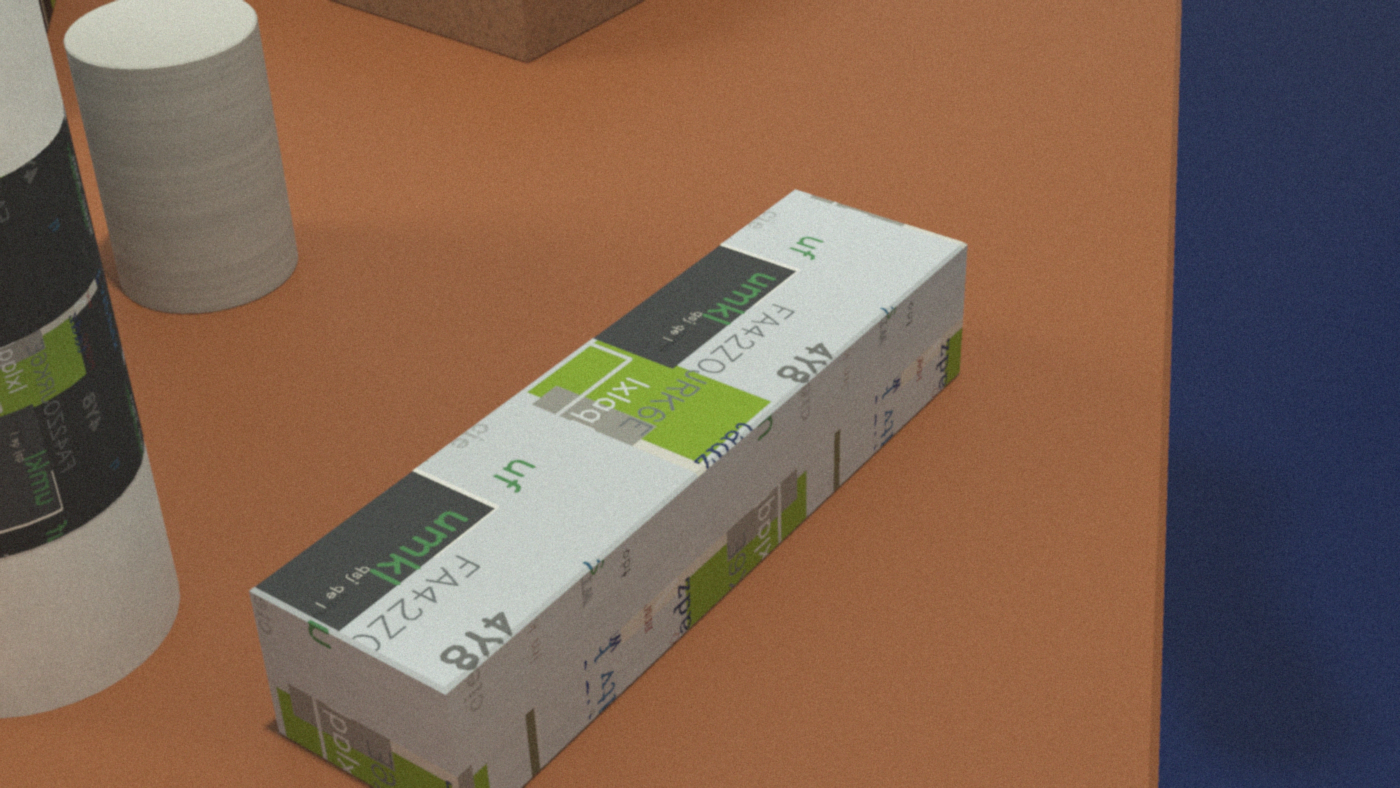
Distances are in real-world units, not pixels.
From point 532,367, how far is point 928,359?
0.101 meters

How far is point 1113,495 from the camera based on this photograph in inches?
16.96

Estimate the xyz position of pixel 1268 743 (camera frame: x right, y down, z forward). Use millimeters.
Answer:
(426, 262, 1423)

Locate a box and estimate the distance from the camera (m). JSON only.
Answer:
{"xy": [608, 502], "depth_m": 0.372}

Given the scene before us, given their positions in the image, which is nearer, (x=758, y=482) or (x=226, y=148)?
(x=758, y=482)

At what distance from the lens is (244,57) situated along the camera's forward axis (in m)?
0.480

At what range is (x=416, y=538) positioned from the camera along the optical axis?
364mm

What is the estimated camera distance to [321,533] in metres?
0.427

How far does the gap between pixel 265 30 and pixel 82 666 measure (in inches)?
13.02

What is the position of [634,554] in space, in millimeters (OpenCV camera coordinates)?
(-13, 31, 368)

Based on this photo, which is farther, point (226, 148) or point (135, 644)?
point (226, 148)

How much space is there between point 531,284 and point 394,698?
192 mm

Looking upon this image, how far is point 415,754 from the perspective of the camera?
1.136ft

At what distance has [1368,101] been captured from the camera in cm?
229.1

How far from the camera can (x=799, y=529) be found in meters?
0.424

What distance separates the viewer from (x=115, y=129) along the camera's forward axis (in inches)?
18.76

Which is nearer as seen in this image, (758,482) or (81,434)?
(81,434)

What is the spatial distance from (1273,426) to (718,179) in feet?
4.286
